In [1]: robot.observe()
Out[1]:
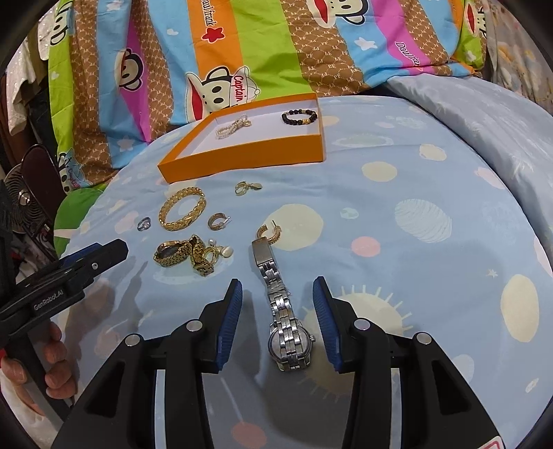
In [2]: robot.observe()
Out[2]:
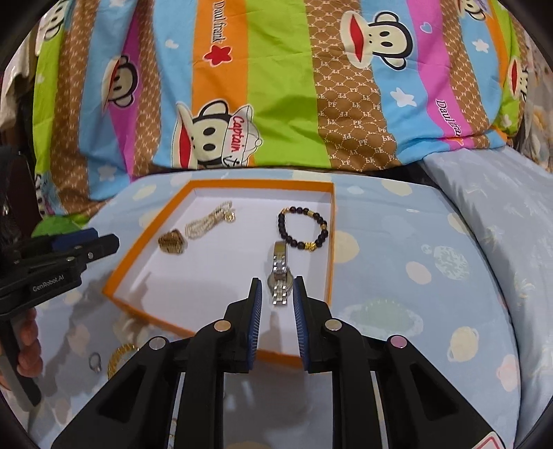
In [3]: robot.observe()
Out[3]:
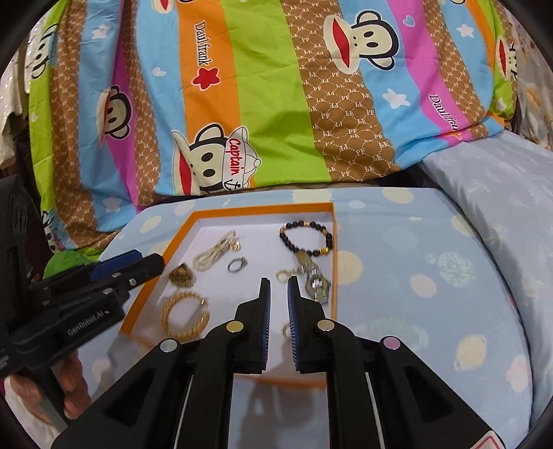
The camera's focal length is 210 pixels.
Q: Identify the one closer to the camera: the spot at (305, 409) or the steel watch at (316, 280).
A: the spot at (305, 409)
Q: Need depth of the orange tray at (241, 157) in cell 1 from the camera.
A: approx. 21.9 cm
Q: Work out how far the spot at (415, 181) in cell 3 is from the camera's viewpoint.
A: approx. 34.7 cm
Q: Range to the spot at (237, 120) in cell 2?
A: approx. 41.6 cm
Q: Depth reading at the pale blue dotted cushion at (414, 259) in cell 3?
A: approx. 19.9 cm
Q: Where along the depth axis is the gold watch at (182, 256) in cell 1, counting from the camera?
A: approx. 16.3 cm
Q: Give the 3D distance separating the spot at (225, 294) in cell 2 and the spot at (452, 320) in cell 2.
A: approx. 21.4 cm
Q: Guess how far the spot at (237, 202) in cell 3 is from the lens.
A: approx. 35.7 cm
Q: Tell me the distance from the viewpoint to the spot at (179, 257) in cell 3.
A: approx. 27.1 cm
